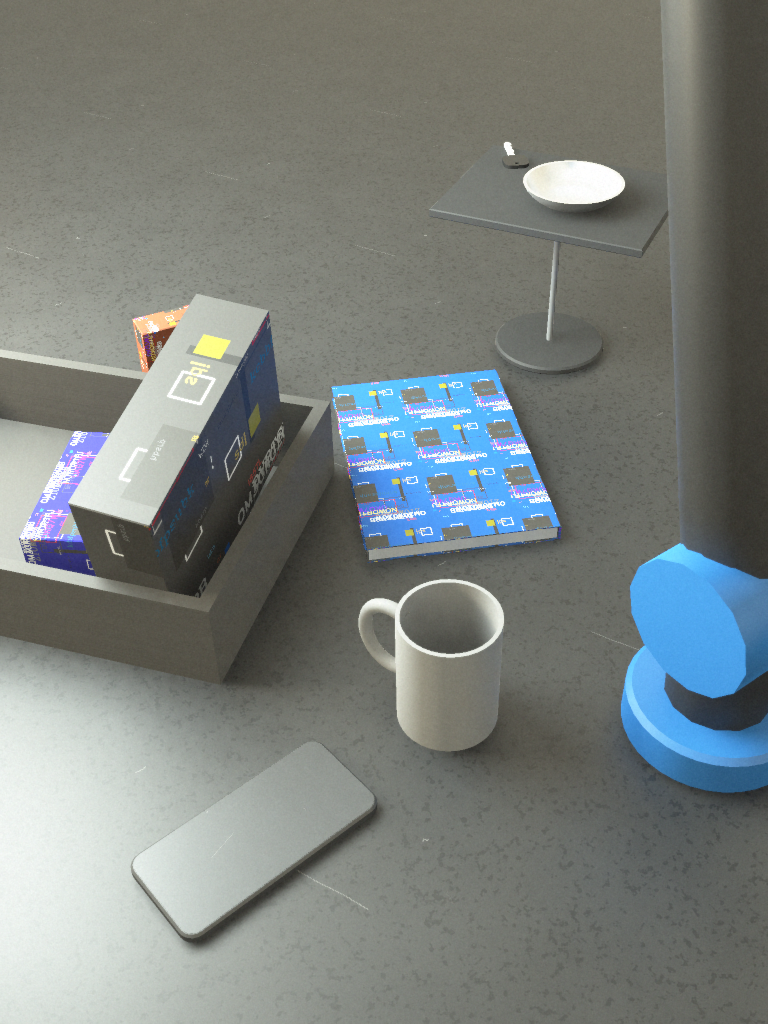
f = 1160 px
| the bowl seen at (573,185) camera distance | 108 cm. |
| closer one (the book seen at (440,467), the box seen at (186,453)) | The box. |
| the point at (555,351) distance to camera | 116 cm. |
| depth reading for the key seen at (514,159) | 113 cm. |
